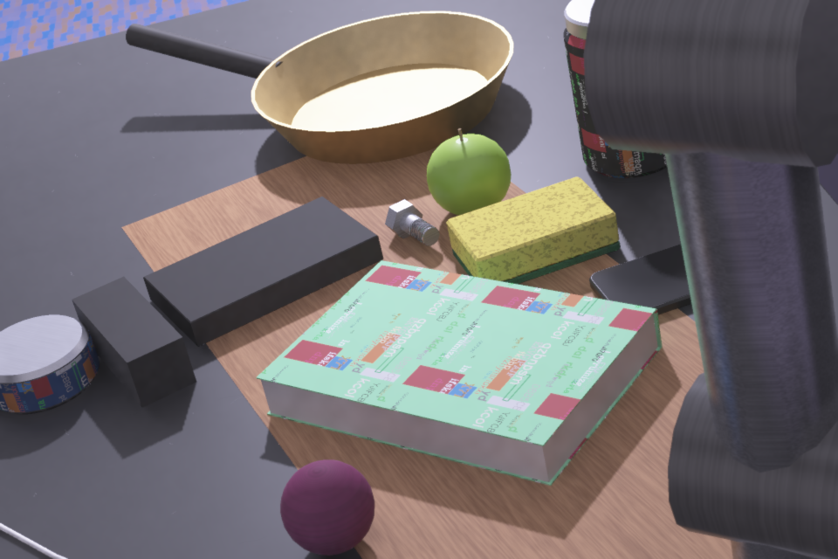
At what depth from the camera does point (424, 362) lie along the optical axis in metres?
1.106

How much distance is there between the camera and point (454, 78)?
154.8 centimetres

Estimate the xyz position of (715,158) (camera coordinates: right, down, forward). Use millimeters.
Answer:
(110, -45, 621)

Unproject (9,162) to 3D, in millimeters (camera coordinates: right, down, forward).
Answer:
(-391, -112, 1592)

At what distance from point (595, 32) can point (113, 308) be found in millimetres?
693

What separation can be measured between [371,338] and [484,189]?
0.203m

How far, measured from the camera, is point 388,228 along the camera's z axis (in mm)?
1337

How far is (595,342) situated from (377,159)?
40.7 centimetres

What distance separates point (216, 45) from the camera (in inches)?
62.47

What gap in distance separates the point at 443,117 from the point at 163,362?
1.194 ft

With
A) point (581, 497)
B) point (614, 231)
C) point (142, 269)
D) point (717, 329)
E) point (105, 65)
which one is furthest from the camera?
point (105, 65)

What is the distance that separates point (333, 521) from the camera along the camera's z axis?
3.193 ft

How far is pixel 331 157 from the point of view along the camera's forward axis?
1.448 metres

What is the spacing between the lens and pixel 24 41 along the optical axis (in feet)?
12.042

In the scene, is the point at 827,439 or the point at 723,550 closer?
the point at 827,439

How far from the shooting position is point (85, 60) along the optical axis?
5.833 feet

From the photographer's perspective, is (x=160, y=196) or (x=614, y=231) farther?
(x=160, y=196)
